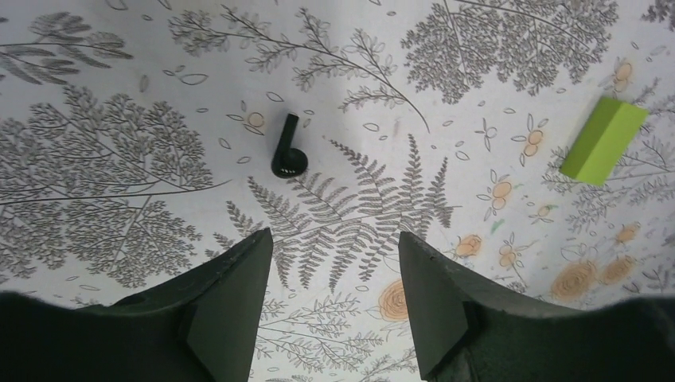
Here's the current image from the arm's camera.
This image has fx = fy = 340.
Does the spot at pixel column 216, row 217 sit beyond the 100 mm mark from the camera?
Yes.
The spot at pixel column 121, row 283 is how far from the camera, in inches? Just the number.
7.4
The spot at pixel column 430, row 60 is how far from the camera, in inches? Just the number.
6.7
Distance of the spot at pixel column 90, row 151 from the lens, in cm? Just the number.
15.4
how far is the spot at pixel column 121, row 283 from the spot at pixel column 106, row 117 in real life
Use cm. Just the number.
9.3
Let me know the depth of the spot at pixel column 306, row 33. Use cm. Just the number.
15.2
